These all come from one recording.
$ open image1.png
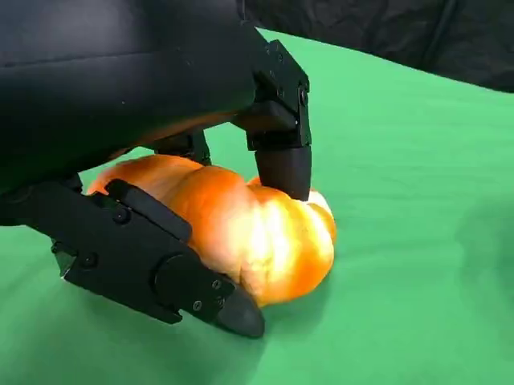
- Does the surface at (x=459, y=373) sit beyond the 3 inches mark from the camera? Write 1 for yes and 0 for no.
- 1
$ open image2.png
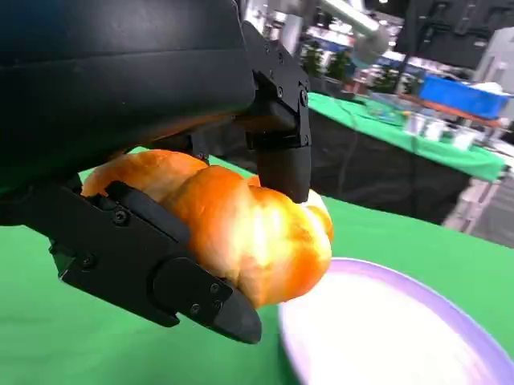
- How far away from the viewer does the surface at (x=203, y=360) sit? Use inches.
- Approx. 8.3 inches.
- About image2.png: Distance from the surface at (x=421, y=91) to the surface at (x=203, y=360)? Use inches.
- Approx. 43.5 inches.
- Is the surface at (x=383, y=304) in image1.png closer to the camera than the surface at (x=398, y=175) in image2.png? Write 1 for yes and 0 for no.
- 1
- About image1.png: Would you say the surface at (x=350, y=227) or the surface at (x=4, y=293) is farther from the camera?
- The surface at (x=350, y=227).
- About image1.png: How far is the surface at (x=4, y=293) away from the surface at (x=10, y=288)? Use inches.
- Approx. 0.1 inches.
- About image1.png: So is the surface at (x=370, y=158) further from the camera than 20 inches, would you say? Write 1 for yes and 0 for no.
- 0
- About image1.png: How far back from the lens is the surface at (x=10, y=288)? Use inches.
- Approx. 5.3 inches.
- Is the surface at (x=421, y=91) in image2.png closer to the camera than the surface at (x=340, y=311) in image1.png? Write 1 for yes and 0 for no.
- 0
